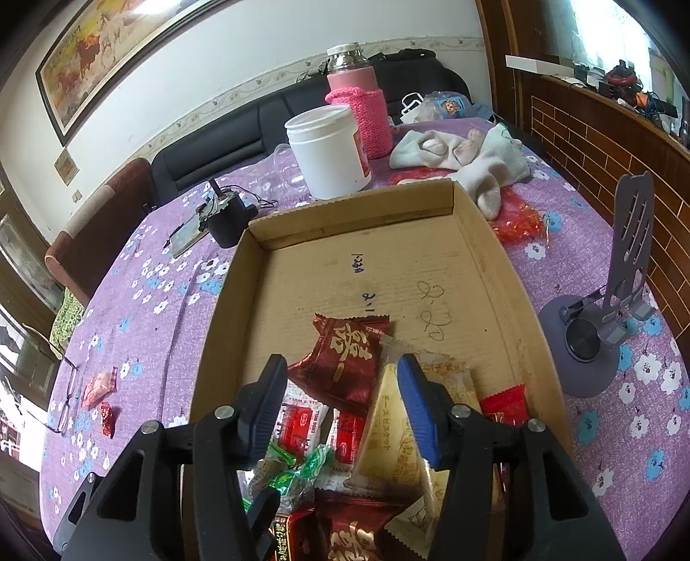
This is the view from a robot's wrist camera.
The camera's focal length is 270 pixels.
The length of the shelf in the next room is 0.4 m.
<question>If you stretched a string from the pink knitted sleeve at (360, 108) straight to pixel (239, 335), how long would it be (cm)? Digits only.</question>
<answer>32.3</answer>
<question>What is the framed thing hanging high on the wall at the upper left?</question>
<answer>A framed picture</answer>
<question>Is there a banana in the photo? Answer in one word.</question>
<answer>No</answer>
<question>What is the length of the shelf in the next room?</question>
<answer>0.4 m</answer>
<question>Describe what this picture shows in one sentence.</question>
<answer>A gripper is held over an open cardboard box of wrapped snacks on a table with a purple floral cloth, with a white tub, a pink flask and other items around it.</answer>
